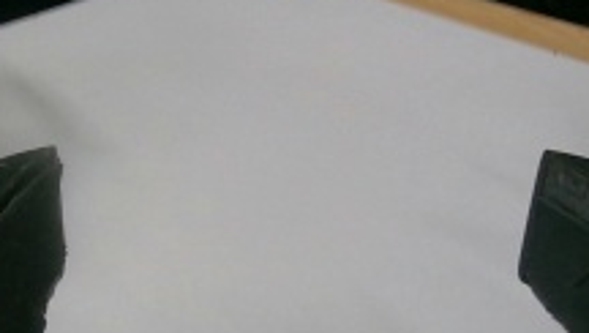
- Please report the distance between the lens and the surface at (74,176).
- 36.0 centimetres
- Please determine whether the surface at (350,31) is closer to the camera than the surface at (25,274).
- nope
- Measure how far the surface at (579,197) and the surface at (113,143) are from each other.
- 34.3 centimetres
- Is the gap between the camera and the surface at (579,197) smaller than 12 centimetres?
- yep
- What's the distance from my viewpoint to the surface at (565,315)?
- 8.9 centimetres
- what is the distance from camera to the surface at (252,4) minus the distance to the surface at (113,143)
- 17.5 centimetres
